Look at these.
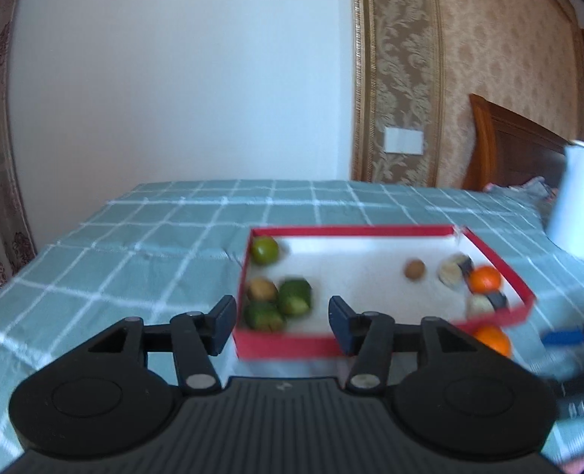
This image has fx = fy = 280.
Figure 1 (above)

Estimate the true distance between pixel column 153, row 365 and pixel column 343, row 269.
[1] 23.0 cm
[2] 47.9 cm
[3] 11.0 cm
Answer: 1
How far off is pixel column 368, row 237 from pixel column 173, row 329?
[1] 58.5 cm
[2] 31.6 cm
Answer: 2
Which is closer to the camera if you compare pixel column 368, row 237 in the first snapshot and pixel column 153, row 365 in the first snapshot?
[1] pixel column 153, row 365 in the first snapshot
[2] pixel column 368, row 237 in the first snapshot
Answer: 1
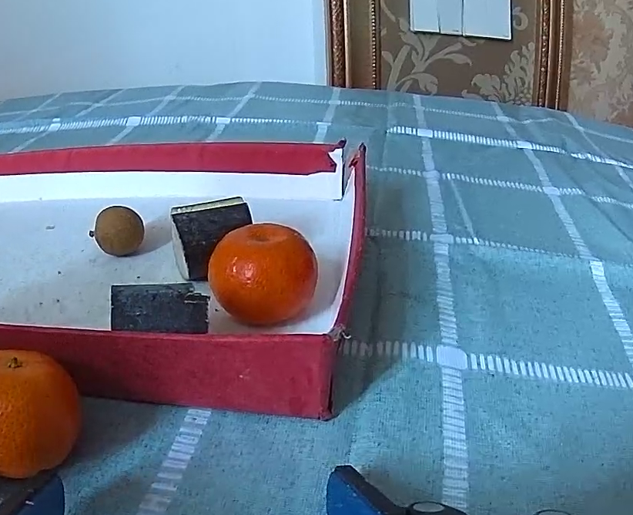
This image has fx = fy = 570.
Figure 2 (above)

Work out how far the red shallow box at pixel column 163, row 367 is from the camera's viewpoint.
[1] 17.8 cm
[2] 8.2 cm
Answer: 1
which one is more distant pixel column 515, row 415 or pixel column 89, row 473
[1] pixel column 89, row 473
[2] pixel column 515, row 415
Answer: 2
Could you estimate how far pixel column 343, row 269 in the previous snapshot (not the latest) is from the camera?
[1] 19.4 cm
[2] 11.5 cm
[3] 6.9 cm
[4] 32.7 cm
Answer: 4
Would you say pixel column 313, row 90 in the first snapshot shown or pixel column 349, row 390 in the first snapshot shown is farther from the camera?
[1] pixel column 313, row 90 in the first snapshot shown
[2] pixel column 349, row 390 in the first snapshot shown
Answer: 1
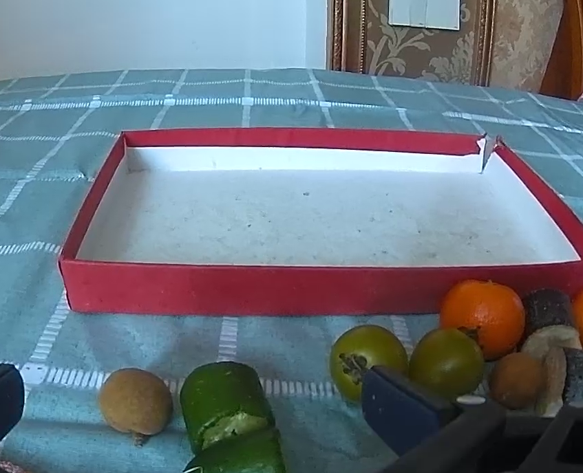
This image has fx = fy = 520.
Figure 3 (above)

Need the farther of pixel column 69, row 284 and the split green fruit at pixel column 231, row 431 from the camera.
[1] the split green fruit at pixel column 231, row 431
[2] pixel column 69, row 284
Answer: 2
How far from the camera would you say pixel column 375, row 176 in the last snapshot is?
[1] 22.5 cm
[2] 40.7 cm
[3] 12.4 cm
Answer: 2
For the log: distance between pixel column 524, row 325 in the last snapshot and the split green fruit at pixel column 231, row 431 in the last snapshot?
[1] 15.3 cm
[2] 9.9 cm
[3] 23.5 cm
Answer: 1
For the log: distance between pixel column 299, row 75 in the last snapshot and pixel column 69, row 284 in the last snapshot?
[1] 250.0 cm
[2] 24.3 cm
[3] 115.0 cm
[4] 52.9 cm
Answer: 4
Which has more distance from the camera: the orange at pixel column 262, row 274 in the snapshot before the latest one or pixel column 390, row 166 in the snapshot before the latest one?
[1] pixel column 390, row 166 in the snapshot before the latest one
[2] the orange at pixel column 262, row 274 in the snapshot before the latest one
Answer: 1
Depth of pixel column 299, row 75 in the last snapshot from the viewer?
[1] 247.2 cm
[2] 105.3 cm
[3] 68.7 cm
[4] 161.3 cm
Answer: 3
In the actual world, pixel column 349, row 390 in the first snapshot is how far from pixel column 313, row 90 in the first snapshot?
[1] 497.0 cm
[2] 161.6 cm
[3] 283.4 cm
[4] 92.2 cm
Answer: 4
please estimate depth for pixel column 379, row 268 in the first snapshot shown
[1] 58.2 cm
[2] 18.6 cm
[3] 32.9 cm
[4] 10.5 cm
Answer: 3
